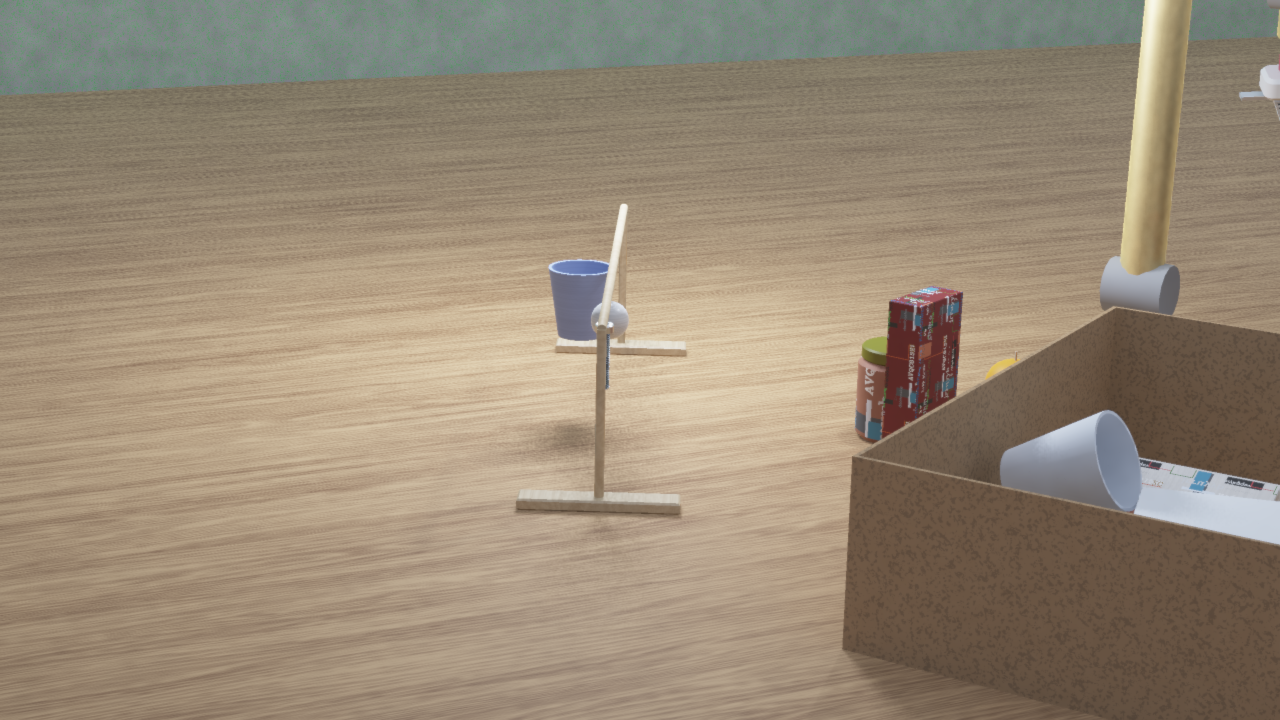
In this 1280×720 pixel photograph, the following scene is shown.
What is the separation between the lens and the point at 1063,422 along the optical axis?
7.016 ft

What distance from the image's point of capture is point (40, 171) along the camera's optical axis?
363.1 centimetres

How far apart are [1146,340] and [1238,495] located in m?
0.32

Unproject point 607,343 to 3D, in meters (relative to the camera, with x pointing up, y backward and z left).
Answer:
(0.016, -2.110, 0.032)

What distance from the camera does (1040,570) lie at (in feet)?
5.46

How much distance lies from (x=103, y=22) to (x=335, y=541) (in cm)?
271.2

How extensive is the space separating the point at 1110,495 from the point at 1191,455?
1.254ft

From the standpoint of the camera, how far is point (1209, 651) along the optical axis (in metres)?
1.60

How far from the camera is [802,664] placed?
1749 millimetres

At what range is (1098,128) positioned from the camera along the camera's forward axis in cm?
427.8

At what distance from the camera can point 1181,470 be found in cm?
195.9

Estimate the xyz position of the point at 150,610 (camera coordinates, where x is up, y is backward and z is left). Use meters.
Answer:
(-0.215, -1.827, 0.419)

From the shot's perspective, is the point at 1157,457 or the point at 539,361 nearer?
the point at 1157,457

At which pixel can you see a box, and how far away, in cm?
(921, 355), 215.1 cm

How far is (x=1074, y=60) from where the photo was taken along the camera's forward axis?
17.108 ft

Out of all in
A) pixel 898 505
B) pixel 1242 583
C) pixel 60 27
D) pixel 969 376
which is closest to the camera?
pixel 1242 583

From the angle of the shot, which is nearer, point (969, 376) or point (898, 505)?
point (898, 505)

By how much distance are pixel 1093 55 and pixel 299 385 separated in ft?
10.88
